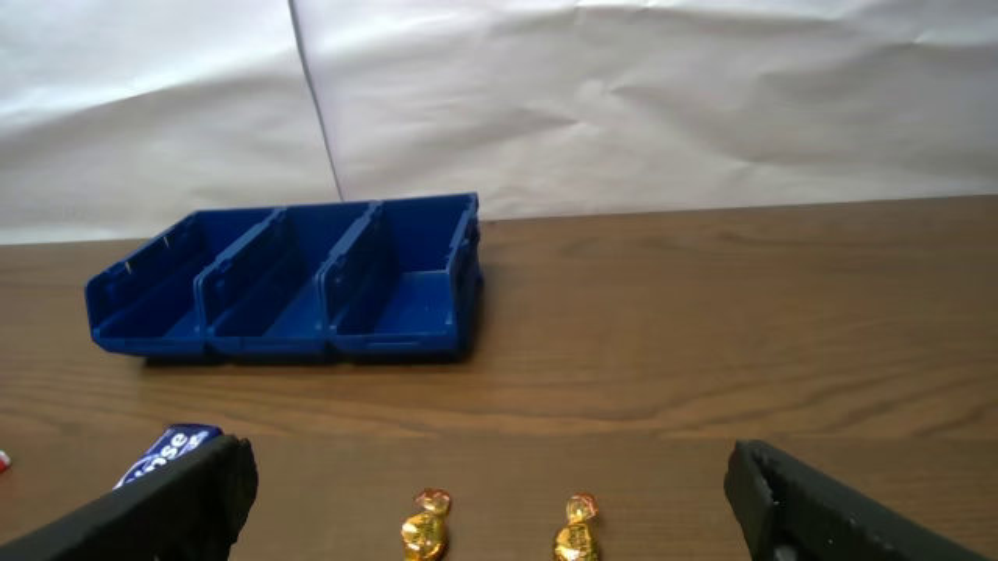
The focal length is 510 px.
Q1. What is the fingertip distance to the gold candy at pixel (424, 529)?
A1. Something like 19.2 centimeters.

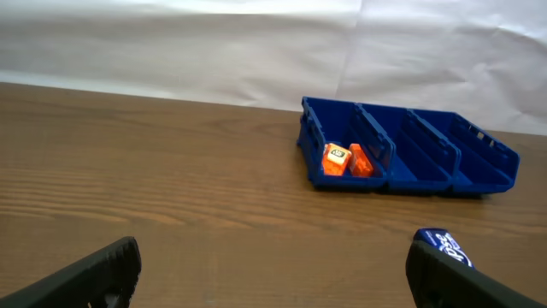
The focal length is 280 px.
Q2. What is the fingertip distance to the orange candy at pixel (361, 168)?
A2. Something like 32.7 centimeters.

